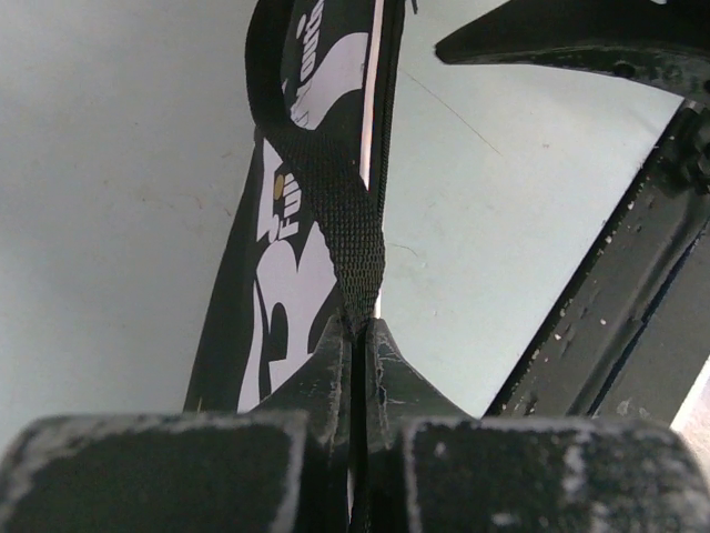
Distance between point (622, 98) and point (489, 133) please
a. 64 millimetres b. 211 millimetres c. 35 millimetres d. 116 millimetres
d
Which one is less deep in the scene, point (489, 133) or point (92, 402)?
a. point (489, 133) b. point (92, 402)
b
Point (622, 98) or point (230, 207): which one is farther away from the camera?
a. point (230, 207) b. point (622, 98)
b
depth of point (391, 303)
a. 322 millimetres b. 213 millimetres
a
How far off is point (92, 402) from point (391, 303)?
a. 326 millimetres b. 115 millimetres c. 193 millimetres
c
